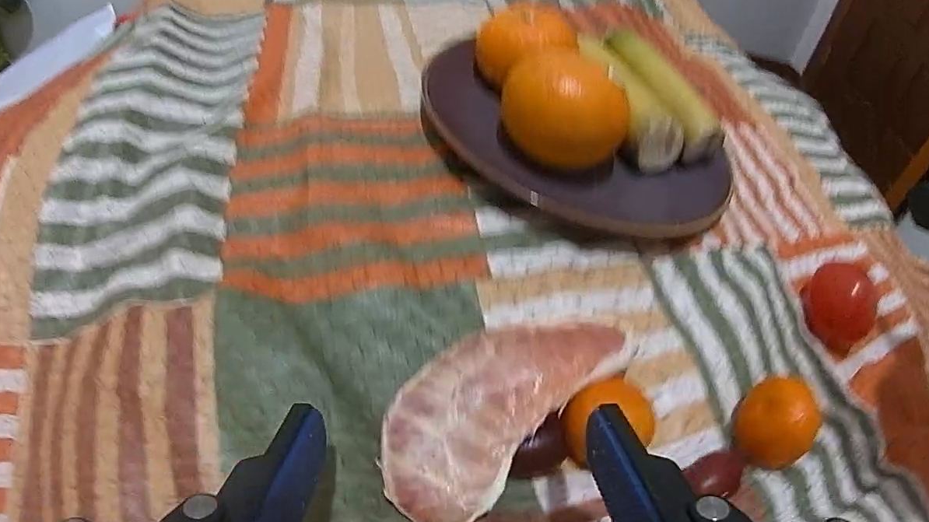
the large peeled pomelo segment at pixel (453, 428) observed depth (inches): 5.5
closer: the striped bedspread at pixel (223, 224) or the plate at pixel (678, 203): striped bedspread
the orange at pixel (776, 421) depth from viewpoint (inches): 5.8
the large peeled pomelo segment at pixel (453, 428) measured width (inches): 1.6
